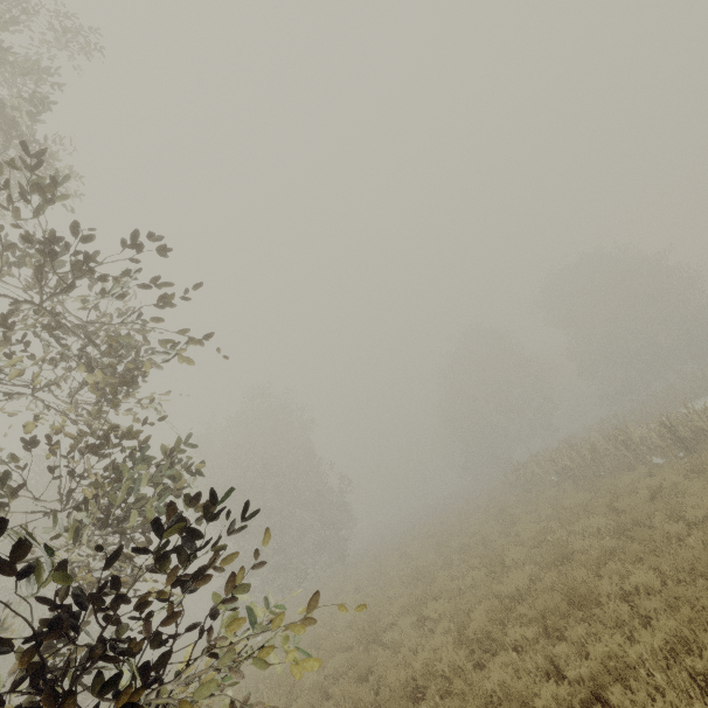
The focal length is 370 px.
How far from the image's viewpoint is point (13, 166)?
3623mm

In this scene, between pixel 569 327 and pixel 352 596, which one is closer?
pixel 352 596

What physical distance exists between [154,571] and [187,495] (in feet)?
1.80

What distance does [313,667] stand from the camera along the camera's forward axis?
2770mm

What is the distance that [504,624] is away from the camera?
7348 mm

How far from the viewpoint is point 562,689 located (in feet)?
15.0

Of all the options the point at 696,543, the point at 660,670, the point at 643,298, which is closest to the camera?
the point at 660,670

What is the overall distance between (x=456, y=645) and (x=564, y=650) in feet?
7.66

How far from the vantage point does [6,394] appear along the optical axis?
410 cm

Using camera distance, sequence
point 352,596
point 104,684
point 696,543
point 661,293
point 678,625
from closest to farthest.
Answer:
point 104,684
point 678,625
point 696,543
point 352,596
point 661,293

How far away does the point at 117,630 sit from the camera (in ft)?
7.22

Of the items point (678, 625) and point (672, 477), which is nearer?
point (678, 625)

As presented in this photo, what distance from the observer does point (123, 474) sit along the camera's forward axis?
14.2ft

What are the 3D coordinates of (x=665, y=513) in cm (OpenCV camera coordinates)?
(688, 353, 822)

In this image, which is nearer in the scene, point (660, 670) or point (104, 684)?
point (104, 684)

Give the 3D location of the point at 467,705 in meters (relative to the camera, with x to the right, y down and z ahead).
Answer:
(1.47, 4.53, 4.78)

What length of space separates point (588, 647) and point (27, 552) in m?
6.81

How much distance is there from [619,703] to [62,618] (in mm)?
5628

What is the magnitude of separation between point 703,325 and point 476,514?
3215 centimetres
